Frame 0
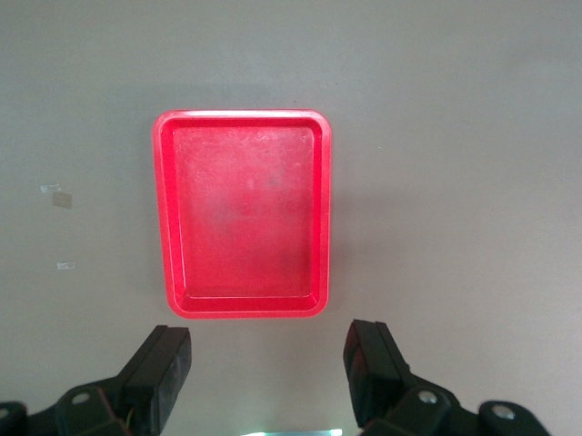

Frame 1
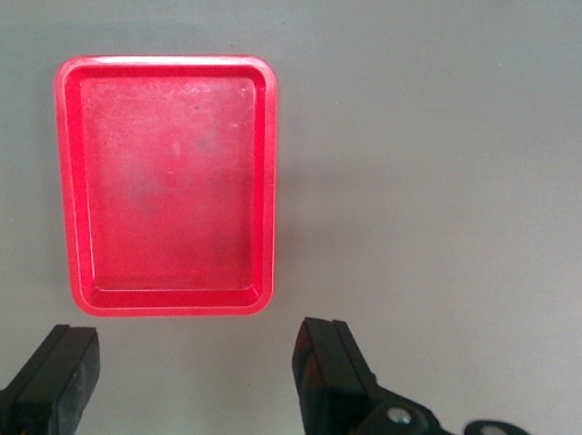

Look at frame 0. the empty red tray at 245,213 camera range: 57.2 cm
